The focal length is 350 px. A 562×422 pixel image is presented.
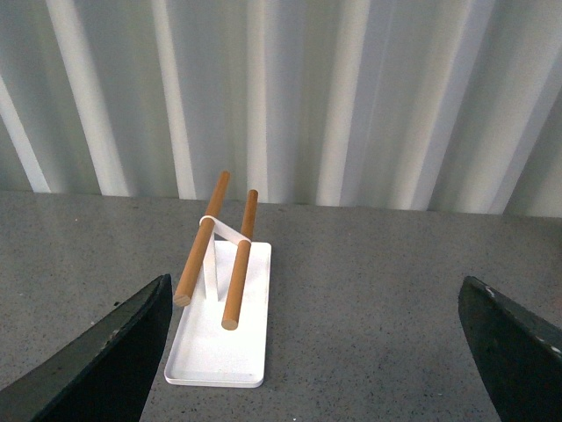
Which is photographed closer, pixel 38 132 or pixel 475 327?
pixel 475 327

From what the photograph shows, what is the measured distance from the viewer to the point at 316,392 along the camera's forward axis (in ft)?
1.206

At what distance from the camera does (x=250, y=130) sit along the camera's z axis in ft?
2.055

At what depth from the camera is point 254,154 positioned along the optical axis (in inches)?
25.62

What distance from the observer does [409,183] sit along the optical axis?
678 mm

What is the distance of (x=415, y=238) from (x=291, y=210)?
0.237m

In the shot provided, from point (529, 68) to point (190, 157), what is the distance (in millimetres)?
585

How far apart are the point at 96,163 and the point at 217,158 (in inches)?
9.05

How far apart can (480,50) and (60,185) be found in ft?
2.661

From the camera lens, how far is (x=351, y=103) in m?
0.581

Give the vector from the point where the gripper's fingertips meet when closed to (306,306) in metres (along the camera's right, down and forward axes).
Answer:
(0.026, 0.100, 0.371)

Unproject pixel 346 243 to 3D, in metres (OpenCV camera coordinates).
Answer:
(0.113, 0.046, 0.604)

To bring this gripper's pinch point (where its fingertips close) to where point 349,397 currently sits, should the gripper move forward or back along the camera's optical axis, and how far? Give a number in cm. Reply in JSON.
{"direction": "forward", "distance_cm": 26.2}

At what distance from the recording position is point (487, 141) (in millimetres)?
639

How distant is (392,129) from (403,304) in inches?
12.59

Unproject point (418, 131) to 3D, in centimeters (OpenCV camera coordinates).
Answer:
(24.7, -15.2, 62.6)

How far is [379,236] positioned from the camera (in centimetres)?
62.5

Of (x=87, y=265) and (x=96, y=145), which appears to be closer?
(x=87, y=265)

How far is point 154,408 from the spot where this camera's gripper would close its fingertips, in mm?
325

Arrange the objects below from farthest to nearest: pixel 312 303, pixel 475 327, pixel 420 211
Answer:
pixel 420 211, pixel 312 303, pixel 475 327

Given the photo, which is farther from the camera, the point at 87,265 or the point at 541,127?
the point at 541,127

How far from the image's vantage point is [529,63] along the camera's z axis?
21.78 inches

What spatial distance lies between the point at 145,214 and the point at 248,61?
33.0 cm

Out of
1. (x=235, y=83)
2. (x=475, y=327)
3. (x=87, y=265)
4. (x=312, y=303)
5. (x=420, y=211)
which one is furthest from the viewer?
(x=420, y=211)

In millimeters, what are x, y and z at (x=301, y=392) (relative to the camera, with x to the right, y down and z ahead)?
(22, 185, 367)

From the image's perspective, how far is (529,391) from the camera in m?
0.075

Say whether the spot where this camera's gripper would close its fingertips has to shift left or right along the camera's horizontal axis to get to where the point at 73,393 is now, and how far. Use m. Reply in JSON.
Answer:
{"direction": "left", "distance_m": 0.044}
